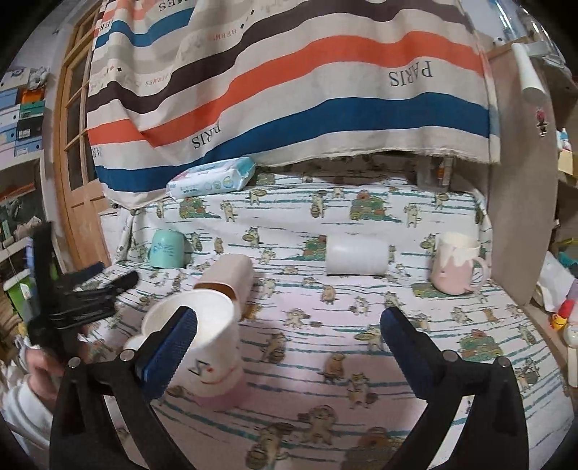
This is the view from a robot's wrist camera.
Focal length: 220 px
<question>Checking: how far is the spot at pixel (190, 381) from my camera right now? Measure in cm. Use a full sentence.</question>
<answer>The spot at pixel (190, 381) lies at roughly 13.9 centimeters from the camera.</answer>
<question>How far does the spot at pixel (232, 101) lie from the point of view of this shot? Measure in cm. Use a full sentence.</question>
<answer>Seen from the camera, the spot at pixel (232, 101) lies at a depth of 43.5 centimeters.</answer>
<question>Tell me which of the spot at pixel (271, 164) and the spot at pixel (284, 363) sits nearer to the lens. Use a full sentence.</question>
<answer>Weighing the spot at pixel (271, 164) against the spot at pixel (284, 363) for camera distance, the nearer is the spot at pixel (284, 363).</answer>
<question>From the camera's point of view, which is nearer: the spot at pixel (370, 140) or the spot at pixel (350, 209)? Use a full sentence.</question>
<answer>Of the spot at pixel (370, 140) and the spot at pixel (350, 209), the camera is closer to the spot at pixel (370, 140).</answer>
<question>Checking: how far is the spot at pixel (300, 342) from my camera right now? Measure in cm. Use a full sentence.</question>
<answer>The spot at pixel (300, 342) has a depth from the camera of 25.8 centimeters.</answer>
